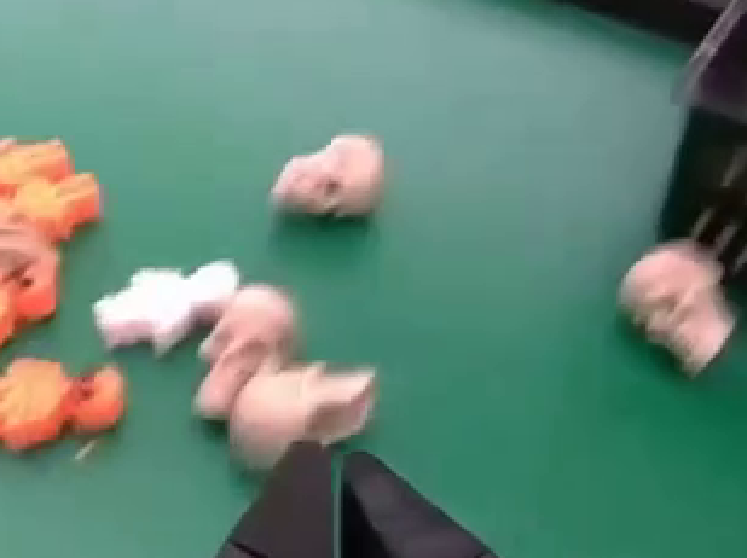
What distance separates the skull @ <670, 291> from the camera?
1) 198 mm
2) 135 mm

1

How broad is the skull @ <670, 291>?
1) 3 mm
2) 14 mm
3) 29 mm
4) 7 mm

3

